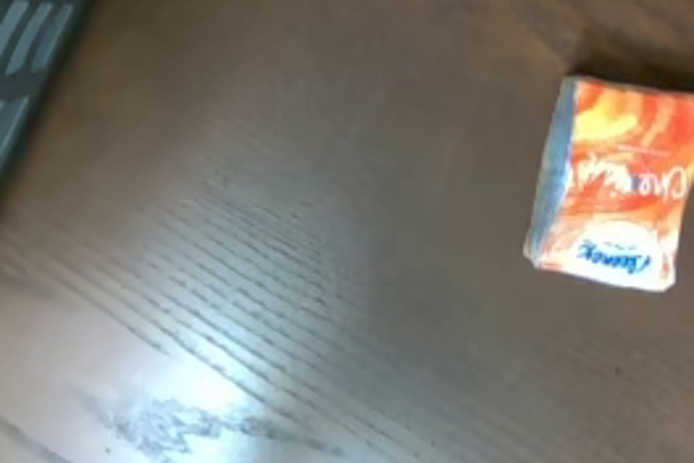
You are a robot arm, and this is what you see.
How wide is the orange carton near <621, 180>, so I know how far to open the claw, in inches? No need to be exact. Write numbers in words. Two inches.
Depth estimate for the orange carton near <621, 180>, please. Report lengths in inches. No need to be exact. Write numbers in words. Twelve inches.
